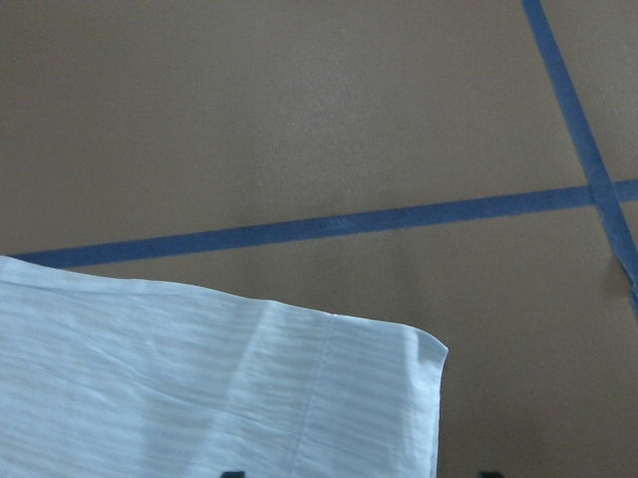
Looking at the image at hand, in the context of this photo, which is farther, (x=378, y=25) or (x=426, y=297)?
(x=378, y=25)

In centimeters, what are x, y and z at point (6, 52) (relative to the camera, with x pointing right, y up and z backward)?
(-18.4, 10.9, -26.9)

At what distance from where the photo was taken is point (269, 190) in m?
0.22

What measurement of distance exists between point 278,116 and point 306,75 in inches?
1.15

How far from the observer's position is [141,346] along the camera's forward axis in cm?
19.6

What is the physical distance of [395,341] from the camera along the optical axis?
0.19 metres

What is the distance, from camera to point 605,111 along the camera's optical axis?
225 mm

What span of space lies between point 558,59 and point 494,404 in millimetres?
178

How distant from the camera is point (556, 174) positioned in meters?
0.21

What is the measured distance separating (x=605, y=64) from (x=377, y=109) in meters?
0.12

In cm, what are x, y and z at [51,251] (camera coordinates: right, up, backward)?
(-12.7, -0.7, -21.7)

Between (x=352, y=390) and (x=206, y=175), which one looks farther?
(x=206, y=175)

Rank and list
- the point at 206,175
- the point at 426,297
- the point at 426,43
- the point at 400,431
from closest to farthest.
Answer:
the point at 400,431 < the point at 426,297 < the point at 206,175 < the point at 426,43

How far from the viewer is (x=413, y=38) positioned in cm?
25.0

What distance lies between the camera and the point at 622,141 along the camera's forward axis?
0.22 meters

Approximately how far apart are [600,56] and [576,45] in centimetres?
1.3

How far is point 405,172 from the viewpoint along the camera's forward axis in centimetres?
22.0

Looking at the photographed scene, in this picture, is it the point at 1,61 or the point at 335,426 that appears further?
the point at 1,61

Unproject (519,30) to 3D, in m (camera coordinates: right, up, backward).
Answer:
(0.107, 0.112, -0.247)

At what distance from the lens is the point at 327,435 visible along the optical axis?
0.578ft

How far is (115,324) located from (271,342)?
0.07 m

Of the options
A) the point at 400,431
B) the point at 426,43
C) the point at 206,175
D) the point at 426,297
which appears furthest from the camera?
the point at 426,43

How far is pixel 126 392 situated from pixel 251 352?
5.4 centimetres
